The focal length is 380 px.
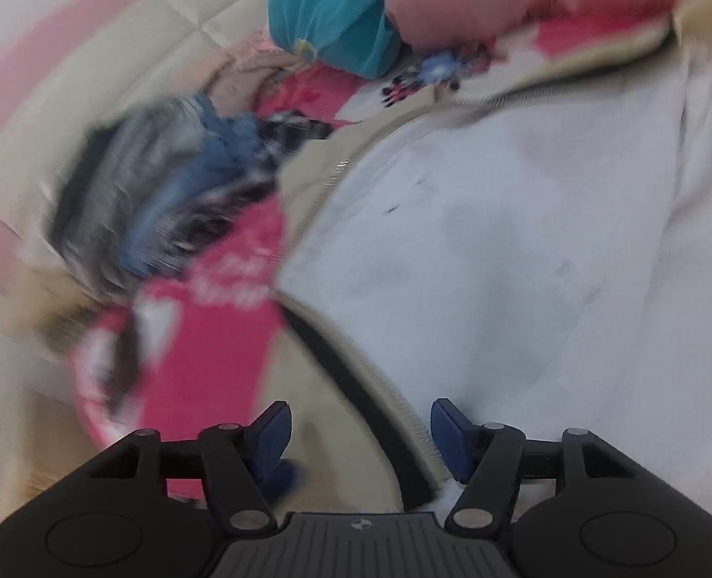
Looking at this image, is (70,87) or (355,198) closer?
(355,198)

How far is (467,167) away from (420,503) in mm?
164

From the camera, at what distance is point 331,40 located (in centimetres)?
36.2

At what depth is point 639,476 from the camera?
58 mm

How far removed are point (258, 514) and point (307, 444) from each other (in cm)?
11.7

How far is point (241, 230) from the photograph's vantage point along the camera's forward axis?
355 mm

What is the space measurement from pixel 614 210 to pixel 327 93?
42.5cm

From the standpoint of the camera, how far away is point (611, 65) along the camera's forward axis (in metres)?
0.177

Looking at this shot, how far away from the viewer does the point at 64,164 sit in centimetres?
60.7

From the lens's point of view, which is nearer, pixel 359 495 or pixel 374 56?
pixel 359 495

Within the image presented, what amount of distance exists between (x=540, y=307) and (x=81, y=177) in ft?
1.596

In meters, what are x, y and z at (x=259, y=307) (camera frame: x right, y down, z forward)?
(-0.069, 0.013, 0.271)

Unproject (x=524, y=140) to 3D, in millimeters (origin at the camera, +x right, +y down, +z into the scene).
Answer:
(90, -82, 184)

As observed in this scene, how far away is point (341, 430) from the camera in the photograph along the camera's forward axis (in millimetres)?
162

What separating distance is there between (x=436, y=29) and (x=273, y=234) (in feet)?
0.838

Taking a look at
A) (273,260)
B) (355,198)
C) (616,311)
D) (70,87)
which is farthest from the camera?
(70,87)

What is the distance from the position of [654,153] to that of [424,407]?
15.7 cm

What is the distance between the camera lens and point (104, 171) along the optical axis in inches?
14.81

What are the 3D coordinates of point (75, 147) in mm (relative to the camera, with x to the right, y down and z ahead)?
(-595, -315, 615)

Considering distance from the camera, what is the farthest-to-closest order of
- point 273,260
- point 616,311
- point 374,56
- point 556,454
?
point 374,56, point 273,260, point 616,311, point 556,454

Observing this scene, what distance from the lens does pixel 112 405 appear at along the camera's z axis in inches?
13.67

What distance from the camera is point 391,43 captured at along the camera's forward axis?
1.136ft
